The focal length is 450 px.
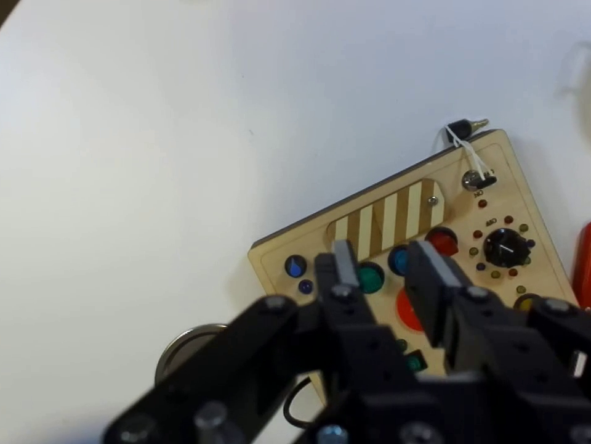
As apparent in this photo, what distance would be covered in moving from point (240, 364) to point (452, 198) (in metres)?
0.239

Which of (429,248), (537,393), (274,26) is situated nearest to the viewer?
(537,393)

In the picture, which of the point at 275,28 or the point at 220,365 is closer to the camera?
the point at 220,365

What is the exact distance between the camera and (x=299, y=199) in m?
0.338

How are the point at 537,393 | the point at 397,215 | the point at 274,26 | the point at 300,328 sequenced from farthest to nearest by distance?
the point at 274,26 → the point at 397,215 → the point at 300,328 → the point at 537,393

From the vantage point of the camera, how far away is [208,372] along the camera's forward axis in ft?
0.312

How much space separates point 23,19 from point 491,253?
0.368 m

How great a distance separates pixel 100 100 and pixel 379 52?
0.206 m

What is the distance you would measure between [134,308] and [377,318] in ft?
0.619

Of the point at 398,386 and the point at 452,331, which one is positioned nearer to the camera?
the point at 398,386

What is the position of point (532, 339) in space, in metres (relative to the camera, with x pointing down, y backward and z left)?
(0.026, -0.102, -0.054)

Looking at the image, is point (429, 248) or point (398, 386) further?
point (429, 248)

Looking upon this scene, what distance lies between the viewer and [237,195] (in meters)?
0.340

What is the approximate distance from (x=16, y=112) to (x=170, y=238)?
146 mm

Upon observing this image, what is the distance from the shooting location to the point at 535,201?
1.078ft

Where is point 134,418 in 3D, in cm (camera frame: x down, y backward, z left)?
(3.6, -8.3, 3.0)

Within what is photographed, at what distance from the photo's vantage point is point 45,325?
14.21 inches

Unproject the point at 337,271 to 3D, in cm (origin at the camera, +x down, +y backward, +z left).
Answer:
(1.6, -14.6, -1.4)

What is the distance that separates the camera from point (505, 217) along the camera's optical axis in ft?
0.986

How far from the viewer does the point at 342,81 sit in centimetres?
32.5

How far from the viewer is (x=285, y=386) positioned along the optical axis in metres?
0.122

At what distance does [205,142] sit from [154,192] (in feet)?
0.178

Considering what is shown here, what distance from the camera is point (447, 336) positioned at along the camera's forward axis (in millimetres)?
140
